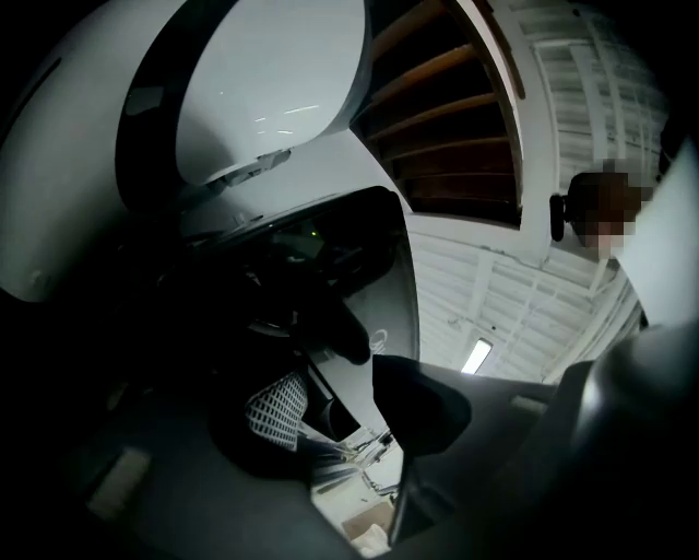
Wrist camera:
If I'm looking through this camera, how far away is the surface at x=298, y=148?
It's 113.7 cm away.
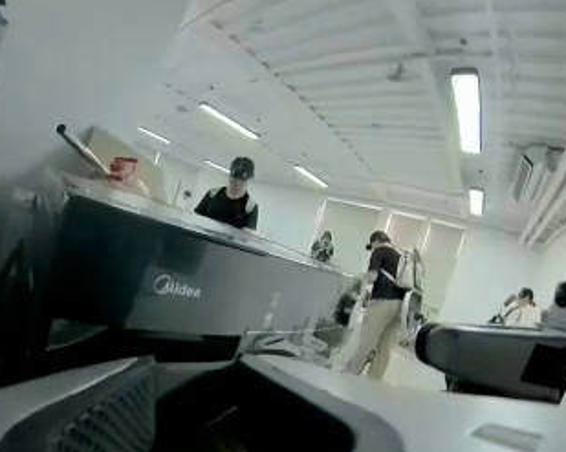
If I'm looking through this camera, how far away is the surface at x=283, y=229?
It's 623.1 cm away.
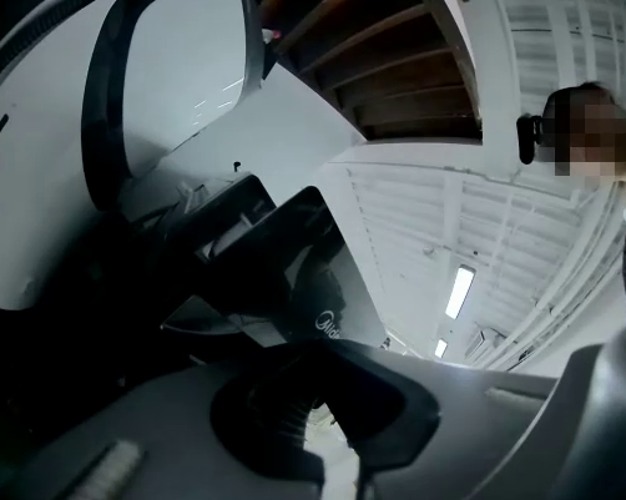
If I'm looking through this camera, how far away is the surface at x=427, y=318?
It's 381.1 cm away.
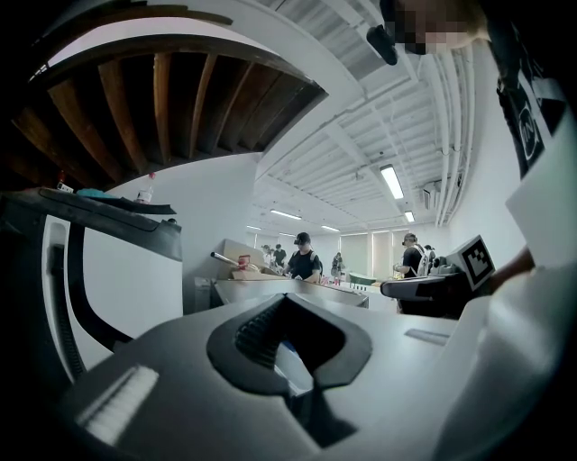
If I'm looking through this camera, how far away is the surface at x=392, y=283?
It's 17.3 cm away.
